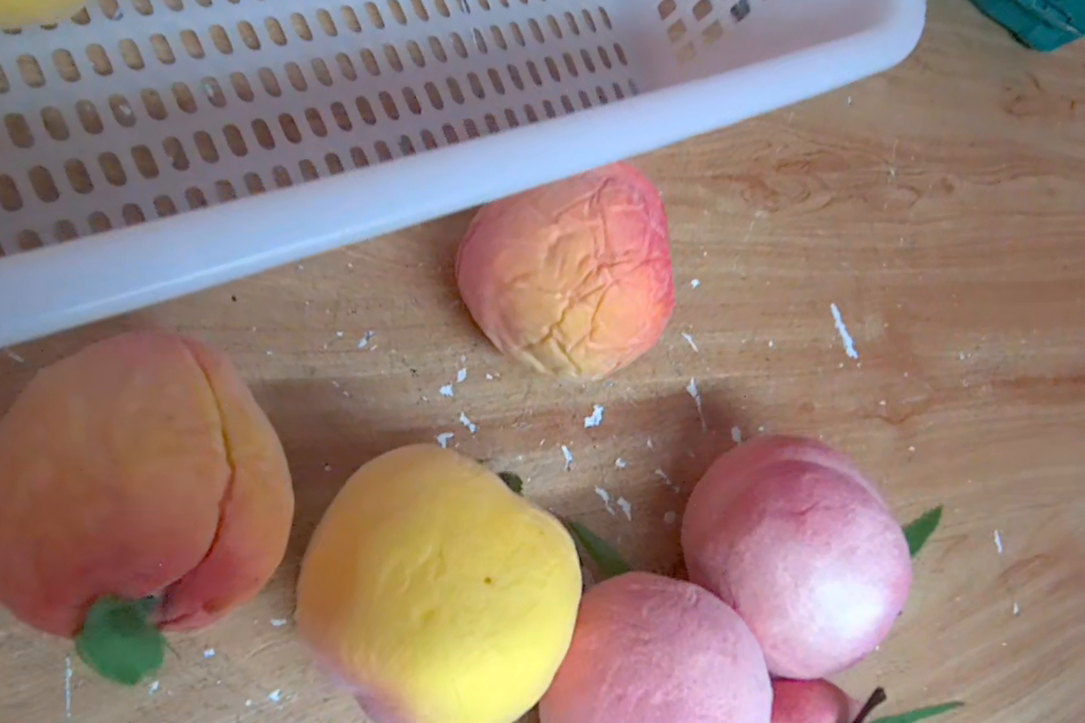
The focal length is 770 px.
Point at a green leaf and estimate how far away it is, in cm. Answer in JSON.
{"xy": [124, 649], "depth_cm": 18.7}
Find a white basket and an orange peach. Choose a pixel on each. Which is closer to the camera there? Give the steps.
White basket: pixel (422, 5), depth ≈ 29.2 cm
Orange peach: pixel (566, 287), depth ≈ 23.8 cm
Comparison: 23.8 < 29.2
Answer: orange peach
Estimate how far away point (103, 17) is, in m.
0.237
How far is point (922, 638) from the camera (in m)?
0.370
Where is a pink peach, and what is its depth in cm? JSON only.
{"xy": [658, 697], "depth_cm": 21.5}
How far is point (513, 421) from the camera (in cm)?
28.9
